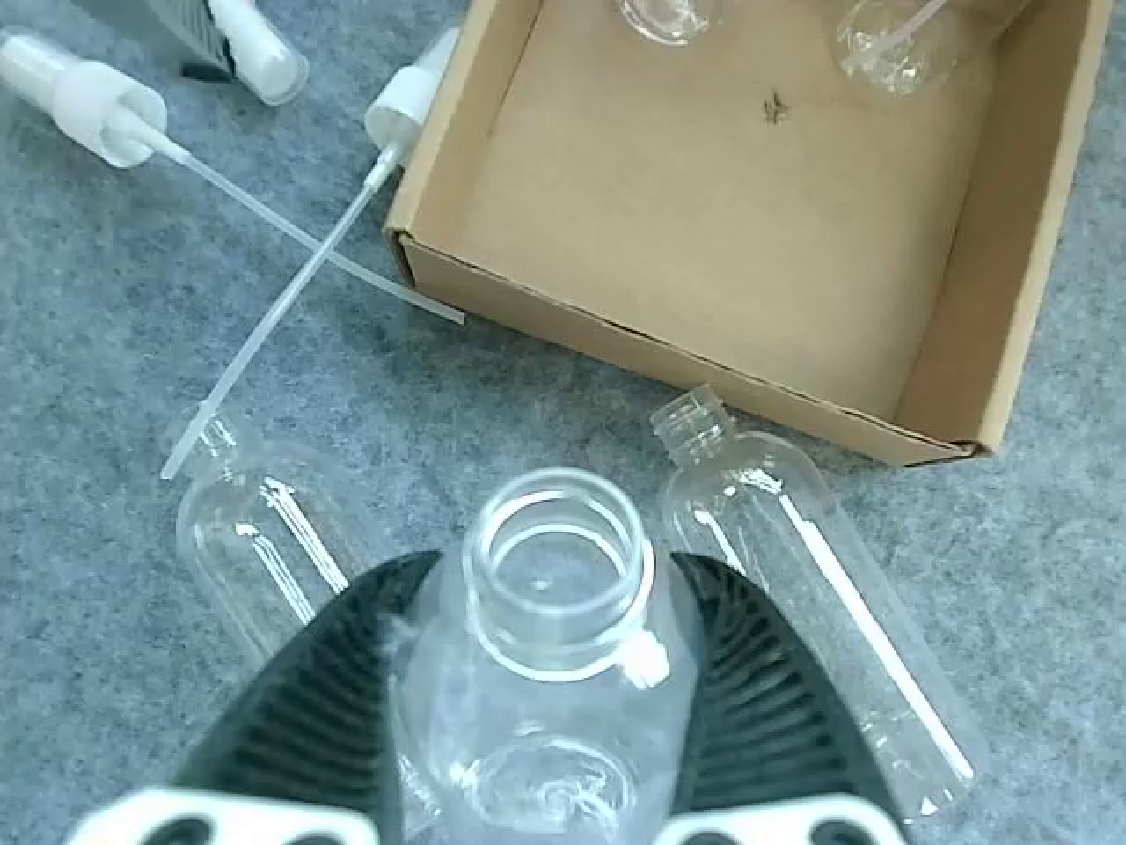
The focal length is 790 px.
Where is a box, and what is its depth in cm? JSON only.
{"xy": [706, 194], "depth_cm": 23.6}
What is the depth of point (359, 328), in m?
0.222
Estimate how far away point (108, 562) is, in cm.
20.7
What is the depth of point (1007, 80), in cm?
24.0
